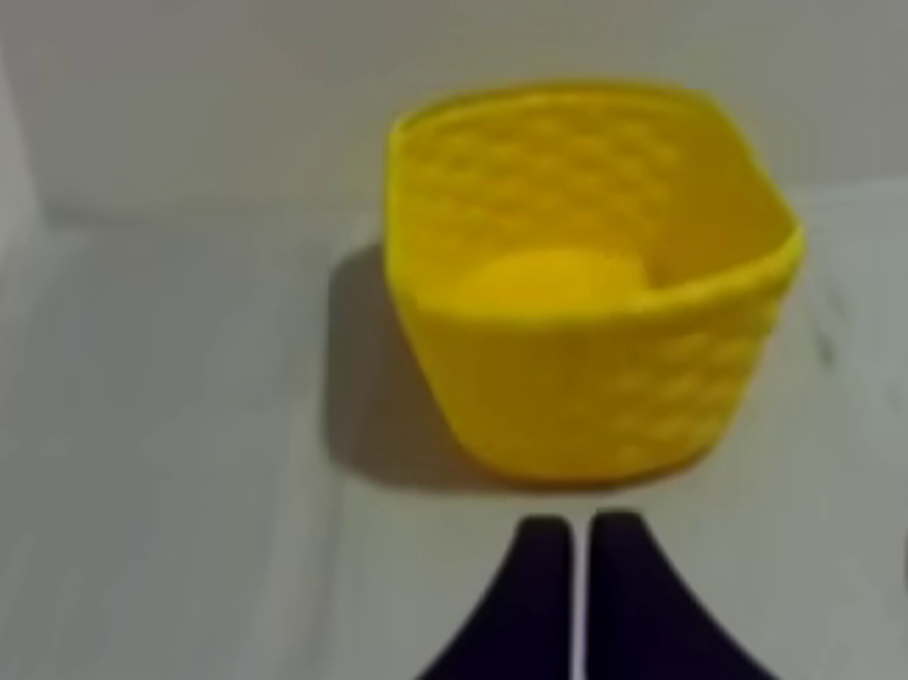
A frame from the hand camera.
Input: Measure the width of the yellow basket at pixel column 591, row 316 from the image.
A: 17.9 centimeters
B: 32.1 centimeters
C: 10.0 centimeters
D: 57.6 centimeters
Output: A
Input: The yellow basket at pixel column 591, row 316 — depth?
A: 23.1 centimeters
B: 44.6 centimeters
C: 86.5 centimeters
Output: B
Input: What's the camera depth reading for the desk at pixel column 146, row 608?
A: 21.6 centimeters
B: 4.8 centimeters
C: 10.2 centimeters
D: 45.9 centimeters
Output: D
